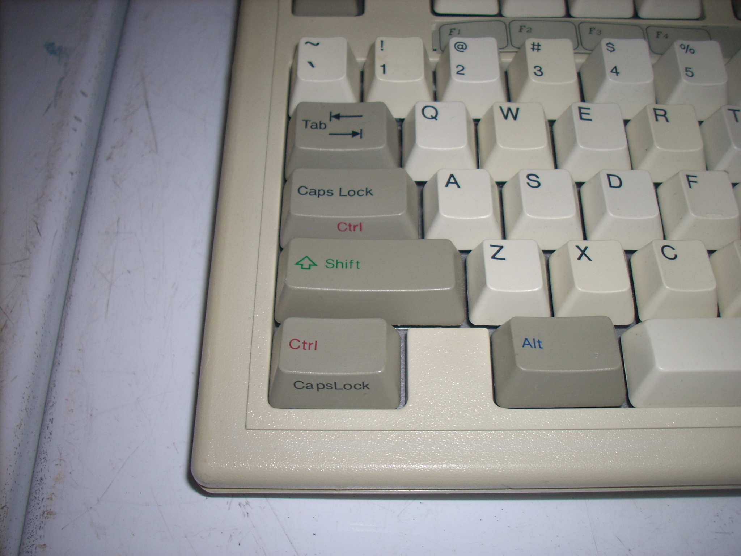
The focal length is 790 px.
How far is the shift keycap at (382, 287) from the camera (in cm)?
17.6
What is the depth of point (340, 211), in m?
0.18
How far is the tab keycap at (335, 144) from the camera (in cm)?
19.3
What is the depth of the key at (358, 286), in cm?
17.6
